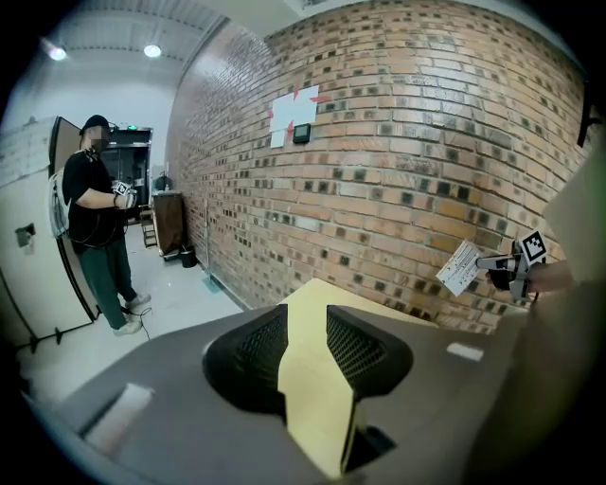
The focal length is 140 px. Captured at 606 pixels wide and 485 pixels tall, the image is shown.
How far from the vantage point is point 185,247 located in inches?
70.12

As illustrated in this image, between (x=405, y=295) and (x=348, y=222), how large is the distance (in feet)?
1.25

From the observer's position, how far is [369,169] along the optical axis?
0.47 meters

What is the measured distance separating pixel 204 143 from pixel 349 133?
1.55 metres

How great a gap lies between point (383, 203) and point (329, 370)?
1.807 ft

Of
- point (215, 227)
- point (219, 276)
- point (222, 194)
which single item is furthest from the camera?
point (219, 276)

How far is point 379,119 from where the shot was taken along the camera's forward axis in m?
0.40

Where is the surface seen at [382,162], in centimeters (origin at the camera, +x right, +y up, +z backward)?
(28.1, 27.9, -44.2)

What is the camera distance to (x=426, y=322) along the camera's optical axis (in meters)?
0.42

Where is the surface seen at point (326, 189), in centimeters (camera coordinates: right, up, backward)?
(9.3, 21.2, -58.7)

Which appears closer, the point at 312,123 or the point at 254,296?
the point at 312,123

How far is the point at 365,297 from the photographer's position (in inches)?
22.95

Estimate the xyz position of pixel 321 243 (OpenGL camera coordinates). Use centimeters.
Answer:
(7.9, -2.1, -65.6)

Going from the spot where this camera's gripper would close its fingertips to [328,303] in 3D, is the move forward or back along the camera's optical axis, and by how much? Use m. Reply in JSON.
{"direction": "forward", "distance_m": 0.421}

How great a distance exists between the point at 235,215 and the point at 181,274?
148.0 centimetres

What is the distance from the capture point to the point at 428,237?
0.41 meters

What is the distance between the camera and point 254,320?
0.07 m

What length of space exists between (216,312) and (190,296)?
0.43m

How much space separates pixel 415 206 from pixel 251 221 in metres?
0.89

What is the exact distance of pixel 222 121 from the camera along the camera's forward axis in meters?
0.93

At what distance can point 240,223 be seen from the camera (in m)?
0.99

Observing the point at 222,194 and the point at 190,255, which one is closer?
the point at 222,194

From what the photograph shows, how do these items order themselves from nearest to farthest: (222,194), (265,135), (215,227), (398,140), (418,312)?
(398,140) < (418,312) < (265,135) < (222,194) < (215,227)

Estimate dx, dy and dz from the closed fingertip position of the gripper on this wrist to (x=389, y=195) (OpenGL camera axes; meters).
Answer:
(0.298, 0.211, -0.347)

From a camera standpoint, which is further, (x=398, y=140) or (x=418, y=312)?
(x=418, y=312)

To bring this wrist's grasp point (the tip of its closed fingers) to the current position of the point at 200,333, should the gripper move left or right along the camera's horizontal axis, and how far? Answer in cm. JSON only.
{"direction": "left", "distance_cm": 5.5}

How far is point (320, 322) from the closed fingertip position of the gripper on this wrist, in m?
0.40
